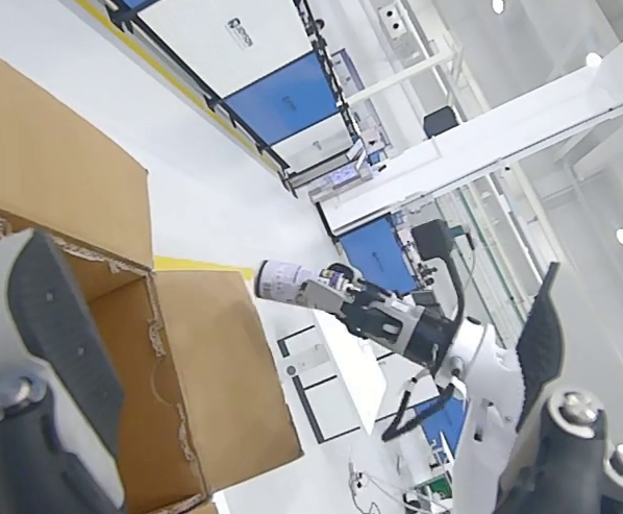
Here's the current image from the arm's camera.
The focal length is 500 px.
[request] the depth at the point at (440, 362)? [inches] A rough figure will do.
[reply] 19in.
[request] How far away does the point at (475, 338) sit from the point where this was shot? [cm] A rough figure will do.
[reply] About 49cm.
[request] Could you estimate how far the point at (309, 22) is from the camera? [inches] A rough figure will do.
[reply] 143in.
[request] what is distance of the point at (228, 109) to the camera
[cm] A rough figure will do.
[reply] Estimated at 419cm.
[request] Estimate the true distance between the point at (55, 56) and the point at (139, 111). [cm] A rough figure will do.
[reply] My estimate is 64cm.
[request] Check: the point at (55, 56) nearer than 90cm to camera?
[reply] Nope.
